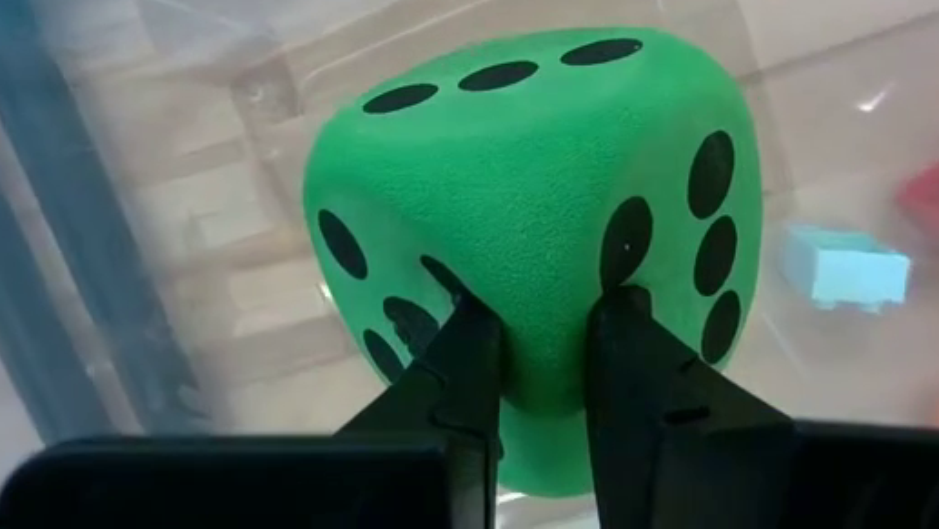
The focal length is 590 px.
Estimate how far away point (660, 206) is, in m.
0.102
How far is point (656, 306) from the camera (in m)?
0.108
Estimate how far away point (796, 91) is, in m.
0.225
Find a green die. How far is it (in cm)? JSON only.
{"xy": [536, 171], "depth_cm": 9.1}
